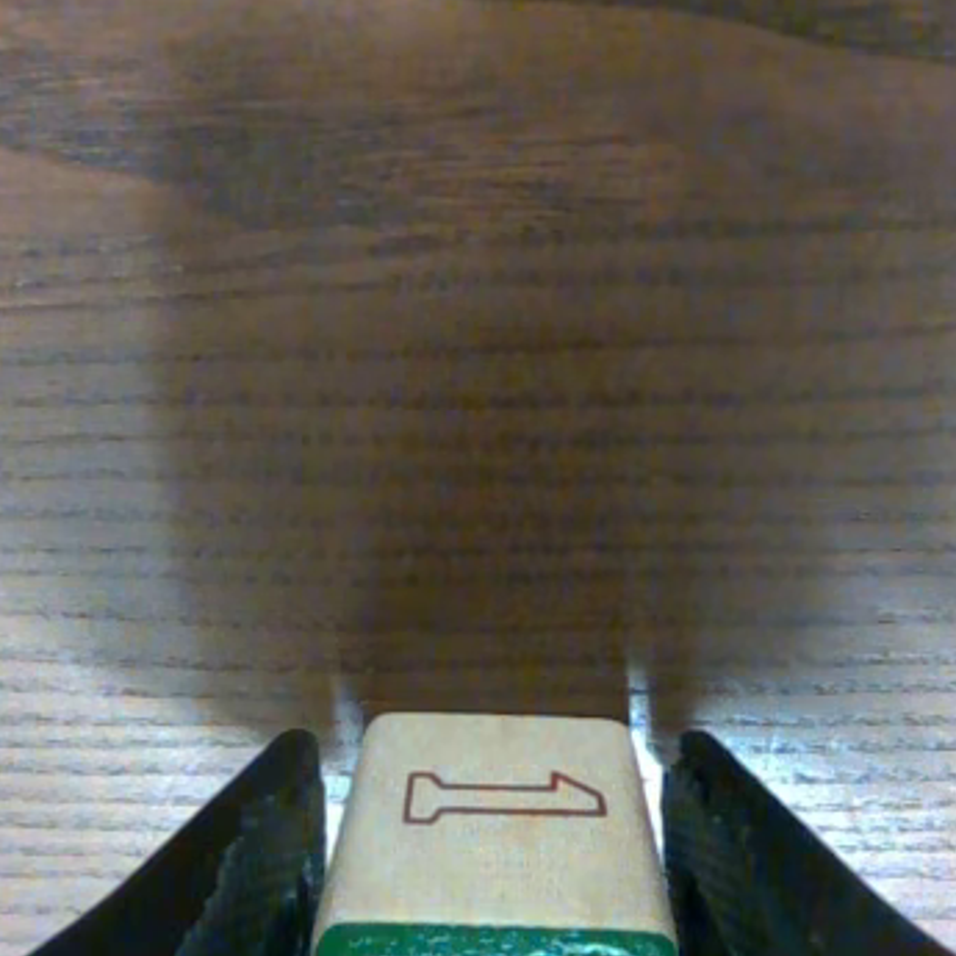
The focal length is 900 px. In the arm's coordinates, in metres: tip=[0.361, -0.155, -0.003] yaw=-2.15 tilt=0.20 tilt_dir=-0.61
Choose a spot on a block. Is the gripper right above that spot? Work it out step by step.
Block: at (494, 863)
Where the gripper would land: (476, 784)
Error right in the image ≈ 0.002 m
Error up in the image ≈ 0.005 m (measured parallel to the ground, though from here the point appears below the landing spot)
Image right, in the arm's axes = (cos(yaw), sin(yaw)) = (cos(-2.15), sin(-2.15)) = (-0.547, -0.837)
Image up, in the arm's axes = (-sin(yaw), cos(yaw)) = (0.837, -0.547)
Move = error right * image right + error up * image up = 0.002 * (-0.547, -0.837) + 0.005 * (0.837, -0.547) = (0.003, -0.004) m
Goal = tip + move = (0.361, -0.155) + (0.003, -0.004) = (0.364, -0.159) m
Distance to move = sqrt(0.003^2 + (-0.004)^2) = 0.005 m
Lined up (within 0.02 m)? 0.005 < 0.02, so yes
